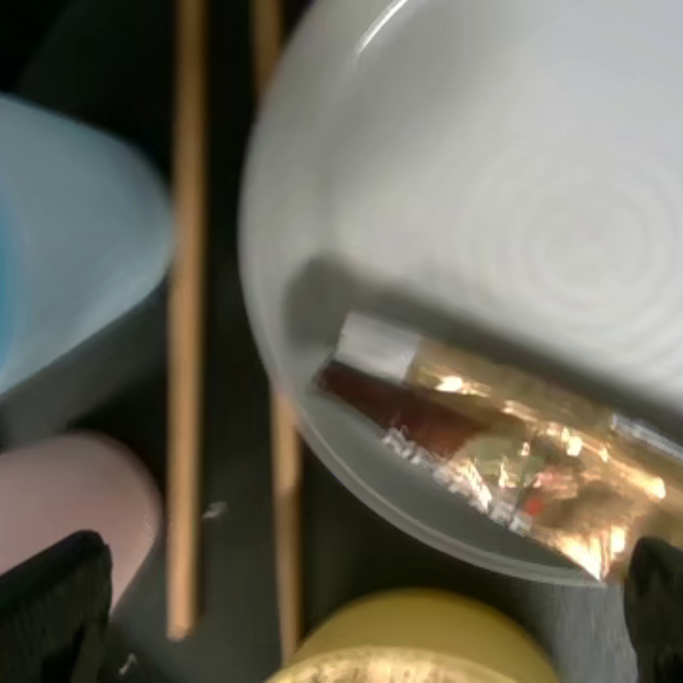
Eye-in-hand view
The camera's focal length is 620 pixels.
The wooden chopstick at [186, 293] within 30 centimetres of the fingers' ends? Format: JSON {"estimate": true}
